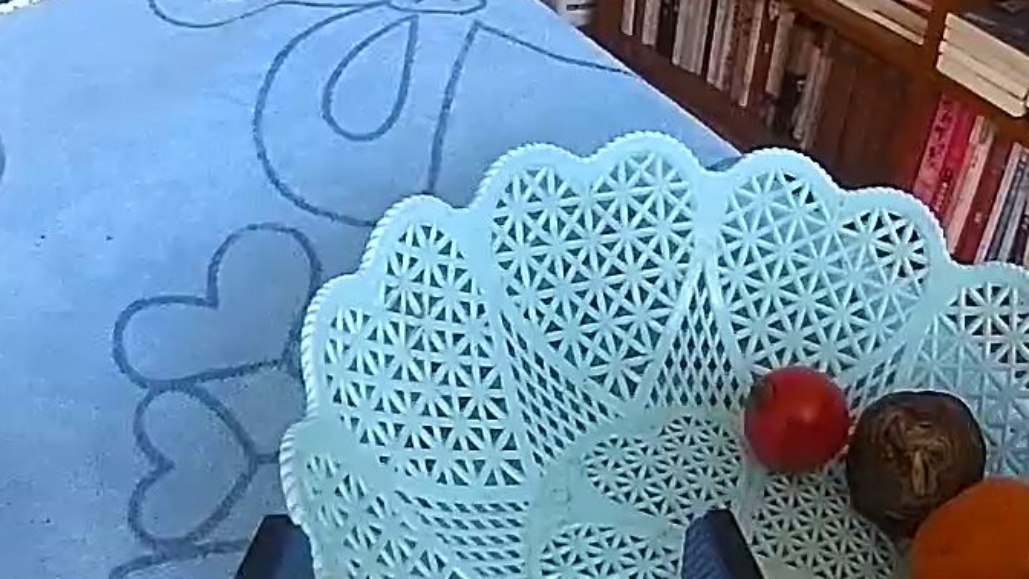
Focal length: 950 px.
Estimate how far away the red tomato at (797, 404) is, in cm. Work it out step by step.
Real size: about 2.9 cm
Endpoints: (797, 366), (797, 474)
Size in pixels = 474 - 366 = 108 px
Distance = focal length * real size / size in pixels = 950 * 2.9 / 108 = 25.5 cm
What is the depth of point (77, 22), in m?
0.436
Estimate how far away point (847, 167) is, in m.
1.561
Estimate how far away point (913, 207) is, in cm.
26.1
